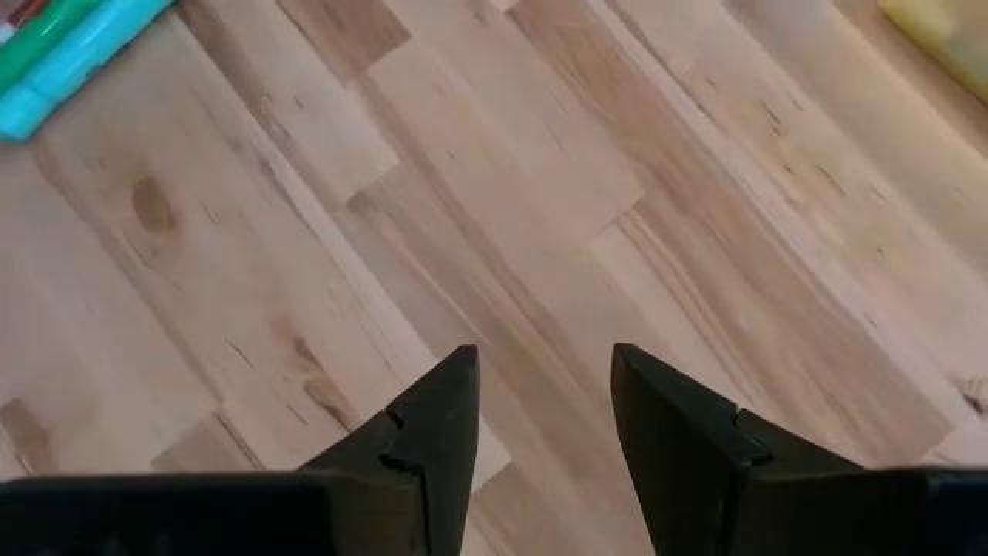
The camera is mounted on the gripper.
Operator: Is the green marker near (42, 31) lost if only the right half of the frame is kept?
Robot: yes
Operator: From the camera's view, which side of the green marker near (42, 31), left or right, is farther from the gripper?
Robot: left
